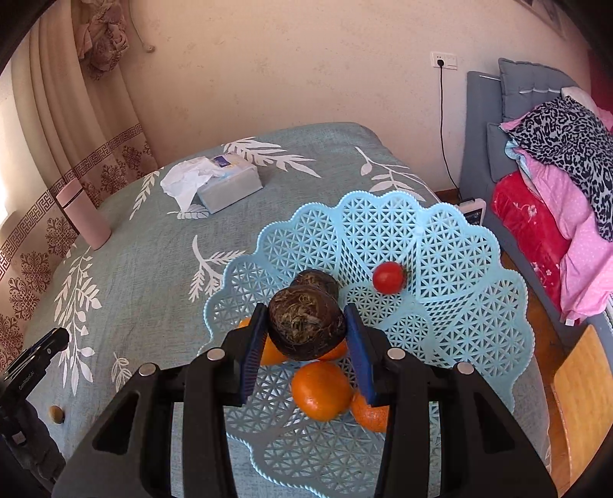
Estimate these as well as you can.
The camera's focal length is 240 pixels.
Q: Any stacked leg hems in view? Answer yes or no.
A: no
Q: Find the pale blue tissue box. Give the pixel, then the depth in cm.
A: (230, 186), 32.4 cm
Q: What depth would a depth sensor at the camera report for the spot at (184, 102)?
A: Around 81.3 cm.
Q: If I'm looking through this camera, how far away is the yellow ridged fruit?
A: I can't find the yellow ridged fruit in this picture.
